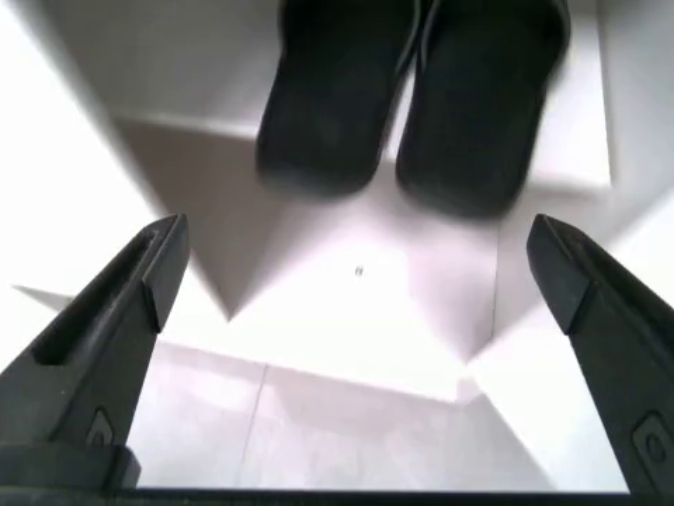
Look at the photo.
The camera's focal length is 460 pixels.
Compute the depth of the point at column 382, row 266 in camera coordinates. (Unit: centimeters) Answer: It's roughly 43.4 cm from the lens.
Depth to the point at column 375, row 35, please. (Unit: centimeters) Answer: Roughly 24.9 cm.
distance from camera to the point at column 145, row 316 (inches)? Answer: It's roughly 3.9 in from the lens.
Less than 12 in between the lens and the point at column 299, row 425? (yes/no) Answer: No.
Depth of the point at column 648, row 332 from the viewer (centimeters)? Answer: About 8.2 cm.
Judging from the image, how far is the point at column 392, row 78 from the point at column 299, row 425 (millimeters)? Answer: About 387 mm apart.
